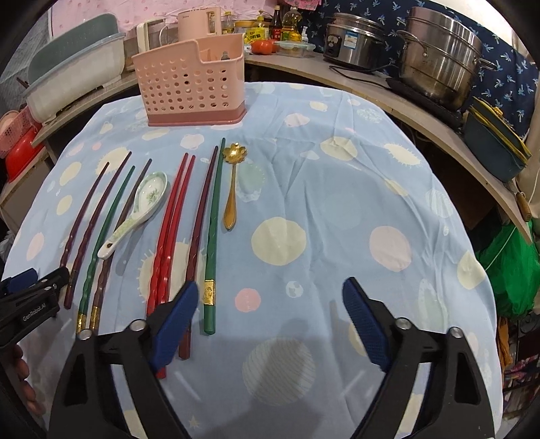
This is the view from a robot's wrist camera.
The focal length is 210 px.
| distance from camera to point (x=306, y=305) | 14 cm |
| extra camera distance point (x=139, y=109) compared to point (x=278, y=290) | 19 cm |
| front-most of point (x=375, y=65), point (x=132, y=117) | point (x=132, y=117) |
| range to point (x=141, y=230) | 17 cm |
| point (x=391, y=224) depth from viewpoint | 19 cm |
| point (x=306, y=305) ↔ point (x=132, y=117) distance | 47 cm |
